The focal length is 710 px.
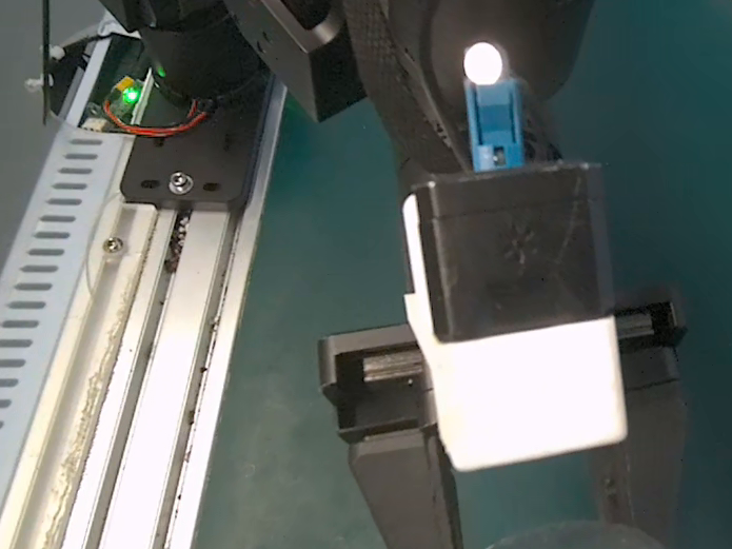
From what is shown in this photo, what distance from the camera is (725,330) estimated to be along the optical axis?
411mm

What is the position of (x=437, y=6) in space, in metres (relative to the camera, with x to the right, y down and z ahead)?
(0.020, -0.065, 0.193)

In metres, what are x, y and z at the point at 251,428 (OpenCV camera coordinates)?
(-0.056, 0.079, 0.427)

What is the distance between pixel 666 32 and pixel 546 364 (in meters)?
0.53

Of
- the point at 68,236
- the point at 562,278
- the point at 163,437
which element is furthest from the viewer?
the point at 68,236

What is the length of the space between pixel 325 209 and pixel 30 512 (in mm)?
219

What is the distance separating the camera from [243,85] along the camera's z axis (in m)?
0.53

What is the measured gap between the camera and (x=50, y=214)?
1.712 feet

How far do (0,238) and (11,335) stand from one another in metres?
0.07

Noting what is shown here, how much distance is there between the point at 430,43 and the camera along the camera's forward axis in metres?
0.19

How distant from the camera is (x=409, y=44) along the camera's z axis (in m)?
0.20

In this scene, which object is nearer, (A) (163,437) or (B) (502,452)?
(B) (502,452)

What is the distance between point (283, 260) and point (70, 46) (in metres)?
0.22

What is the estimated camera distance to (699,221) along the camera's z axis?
0.46 m

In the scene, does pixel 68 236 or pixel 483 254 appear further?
pixel 68 236

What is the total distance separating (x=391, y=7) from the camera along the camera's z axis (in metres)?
0.20

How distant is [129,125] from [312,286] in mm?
164

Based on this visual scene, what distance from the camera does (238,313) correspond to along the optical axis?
46.6 centimetres

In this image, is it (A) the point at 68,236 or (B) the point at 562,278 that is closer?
(B) the point at 562,278

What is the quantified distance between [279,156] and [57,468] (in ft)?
0.71

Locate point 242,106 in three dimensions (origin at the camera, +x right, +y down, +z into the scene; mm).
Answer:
(-72, -104, 534)

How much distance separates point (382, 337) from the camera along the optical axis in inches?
8.51

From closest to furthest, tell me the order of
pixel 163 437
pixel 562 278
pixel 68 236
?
pixel 562 278 → pixel 163 437 → pixel 68 236
